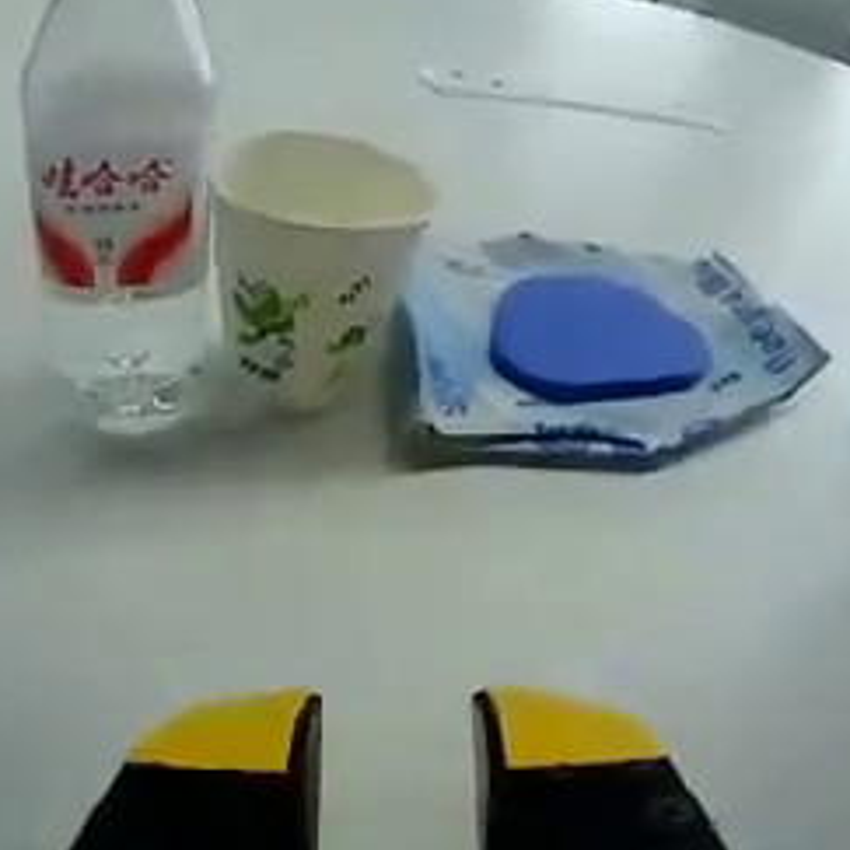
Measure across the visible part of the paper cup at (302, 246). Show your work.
Actual span ≈ 9.0 cm
Endpoints: (250, 378), (345, 141)
Apparent span = √((345 - 250)² + (378 - 141)²) = 255 px
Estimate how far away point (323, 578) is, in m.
0.215
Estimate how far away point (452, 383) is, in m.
0.274
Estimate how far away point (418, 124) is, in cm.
48.4
